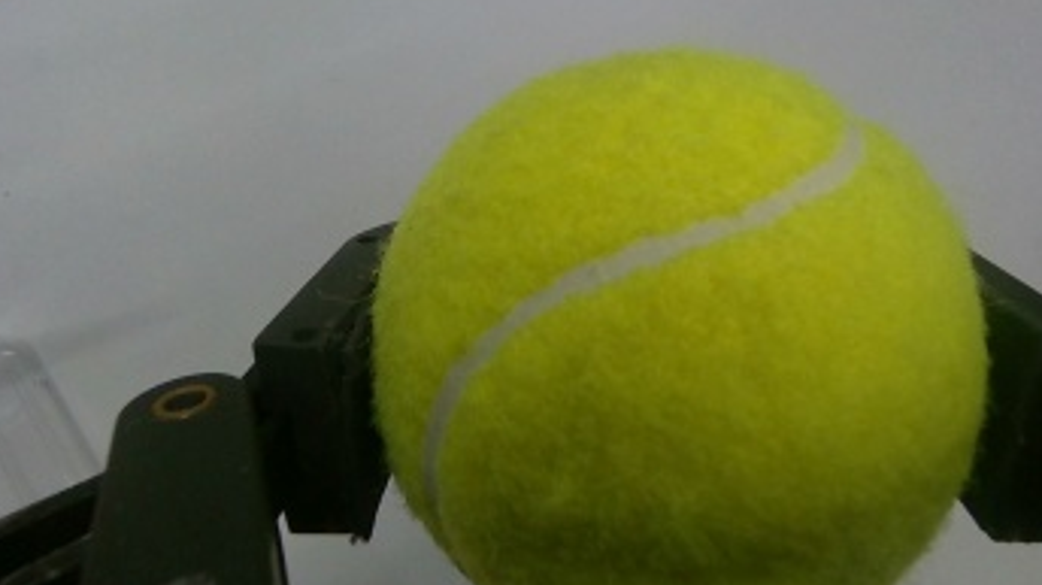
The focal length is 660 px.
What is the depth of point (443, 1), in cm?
24.5
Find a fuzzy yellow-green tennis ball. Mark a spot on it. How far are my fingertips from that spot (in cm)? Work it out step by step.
Where the fingertips would meet: pixel (634, 266), depth ~ 11.2 cm
Fuzzy yellow-green tennis ball: pixel (680, 347), depth ~ 5.5 cm
Forward = object depth - fingertip depth = 5.5 - 11.2 = -5.7 cm
Right of the fingertips ~ -0.1 cm
Down from the fingertips ~ 0.6 cm
Distance = sqrt(forward**2 + right**2 + down**2) = sqrt((-5.7)**2 + (-0.1)**2 + 0.6**2) = 5.7 cm
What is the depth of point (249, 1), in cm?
23.0
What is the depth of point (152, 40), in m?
0.219
